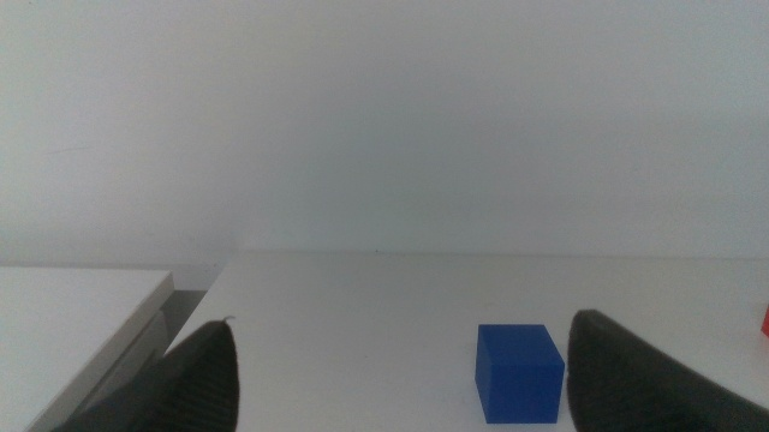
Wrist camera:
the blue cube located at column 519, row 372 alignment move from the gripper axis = 88 mm right and 158 mm down
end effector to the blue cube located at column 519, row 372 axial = 205 mm
